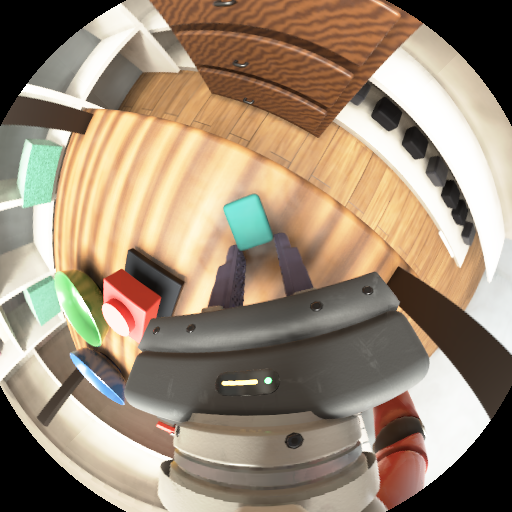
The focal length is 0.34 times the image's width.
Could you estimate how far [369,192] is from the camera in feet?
2.732

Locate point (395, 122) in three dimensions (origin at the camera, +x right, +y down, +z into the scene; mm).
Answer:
(798, -764, 539)

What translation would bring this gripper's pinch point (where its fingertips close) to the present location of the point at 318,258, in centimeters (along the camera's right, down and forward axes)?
(5.5, 0.9, 0.2)

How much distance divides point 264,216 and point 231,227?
2.7 centimetres

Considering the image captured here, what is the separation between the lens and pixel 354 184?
2.723 ft

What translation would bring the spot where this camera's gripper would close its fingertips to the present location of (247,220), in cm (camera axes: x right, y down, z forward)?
(-0.9, -2.0, -2.4)

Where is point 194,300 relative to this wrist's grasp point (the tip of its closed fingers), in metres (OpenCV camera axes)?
(-0.070, 0.056, 0.025)

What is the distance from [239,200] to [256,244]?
3.6cm

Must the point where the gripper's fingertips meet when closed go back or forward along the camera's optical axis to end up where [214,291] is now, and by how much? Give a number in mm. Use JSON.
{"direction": "back", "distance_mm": 51}

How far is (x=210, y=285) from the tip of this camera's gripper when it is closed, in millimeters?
64

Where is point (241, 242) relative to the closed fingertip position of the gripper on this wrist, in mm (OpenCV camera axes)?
(-14, -4, -18)

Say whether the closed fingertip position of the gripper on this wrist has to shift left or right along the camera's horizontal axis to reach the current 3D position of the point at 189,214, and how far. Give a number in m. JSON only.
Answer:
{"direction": "left", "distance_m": 0.065}

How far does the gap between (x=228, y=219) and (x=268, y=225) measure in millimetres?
31

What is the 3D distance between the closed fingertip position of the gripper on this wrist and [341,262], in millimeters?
81

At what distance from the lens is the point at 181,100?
2.363ft

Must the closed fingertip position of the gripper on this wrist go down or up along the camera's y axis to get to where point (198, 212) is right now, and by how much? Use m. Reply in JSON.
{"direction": "up", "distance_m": 0.033}

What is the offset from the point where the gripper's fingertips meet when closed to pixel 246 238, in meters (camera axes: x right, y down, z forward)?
(-0.010, -0.007, -0.019)

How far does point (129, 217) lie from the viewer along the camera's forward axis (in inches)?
6.07

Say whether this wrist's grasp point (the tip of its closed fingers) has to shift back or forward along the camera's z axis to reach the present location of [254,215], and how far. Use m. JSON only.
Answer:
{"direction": "back", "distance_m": 0.025}

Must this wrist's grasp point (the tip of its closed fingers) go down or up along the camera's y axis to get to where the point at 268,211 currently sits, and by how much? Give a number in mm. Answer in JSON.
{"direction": "up", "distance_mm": 32}
